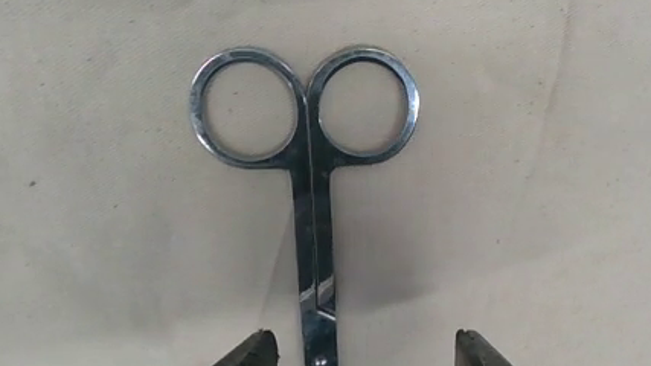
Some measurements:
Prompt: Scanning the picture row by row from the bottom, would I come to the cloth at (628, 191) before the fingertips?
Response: no

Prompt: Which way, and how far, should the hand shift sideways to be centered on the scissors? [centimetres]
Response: left by 1.4

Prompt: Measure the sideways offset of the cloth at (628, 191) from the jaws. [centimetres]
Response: right by 7.2

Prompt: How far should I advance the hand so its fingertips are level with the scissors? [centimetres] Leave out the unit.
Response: 3.2

